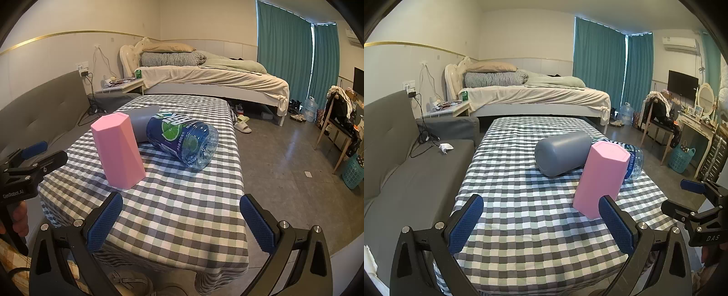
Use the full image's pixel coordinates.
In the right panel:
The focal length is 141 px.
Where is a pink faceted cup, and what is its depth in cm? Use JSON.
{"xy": [599, 180], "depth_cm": 15.3}
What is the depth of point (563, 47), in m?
2.428
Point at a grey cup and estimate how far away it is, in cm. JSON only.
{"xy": [563, 156], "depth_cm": 22.6}
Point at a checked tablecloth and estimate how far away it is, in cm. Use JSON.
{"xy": [523, 204], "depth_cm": 19.5}
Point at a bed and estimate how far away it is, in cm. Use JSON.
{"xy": [537, 96], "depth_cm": 153.7}
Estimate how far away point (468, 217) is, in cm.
7.8
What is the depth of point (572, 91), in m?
1.553
